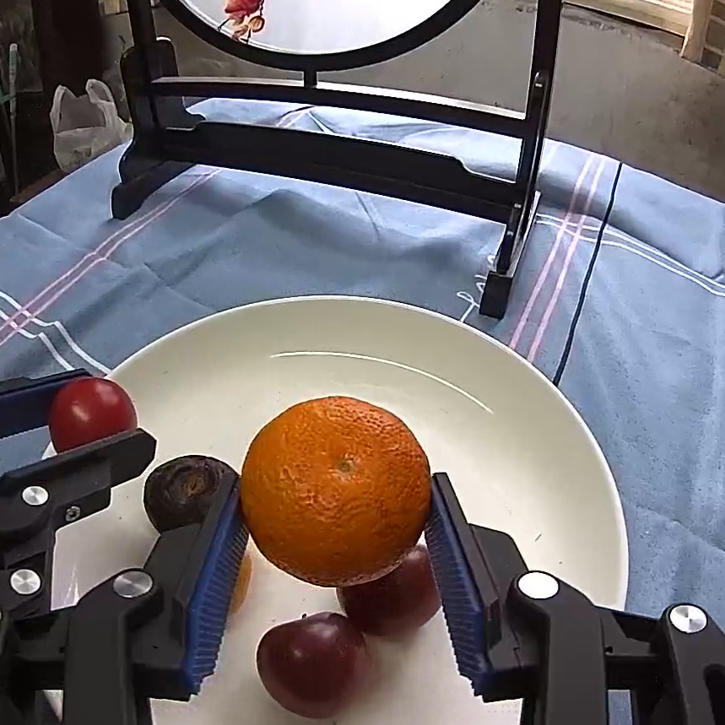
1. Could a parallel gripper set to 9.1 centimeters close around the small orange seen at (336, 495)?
yes
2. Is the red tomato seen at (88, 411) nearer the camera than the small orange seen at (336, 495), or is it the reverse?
small orange
